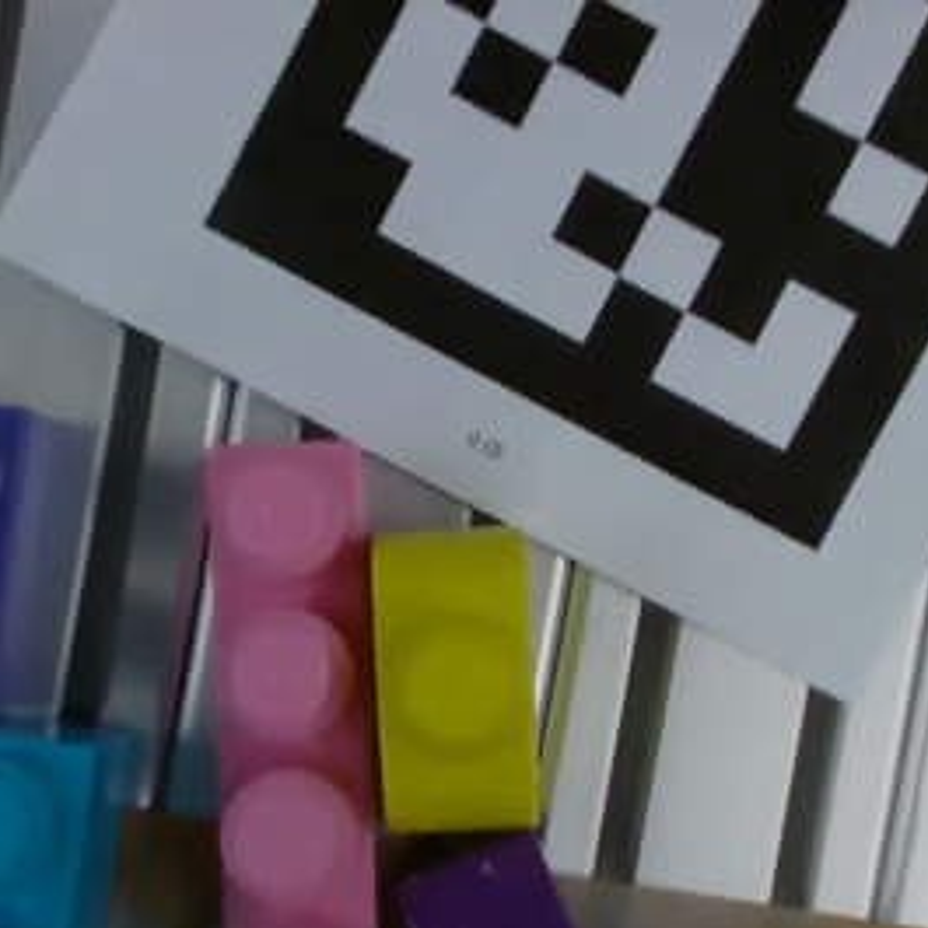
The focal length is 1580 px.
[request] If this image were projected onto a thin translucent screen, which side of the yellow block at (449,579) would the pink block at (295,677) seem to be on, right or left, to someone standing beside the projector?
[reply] left
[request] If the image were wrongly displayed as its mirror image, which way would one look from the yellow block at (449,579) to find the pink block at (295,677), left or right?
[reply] right
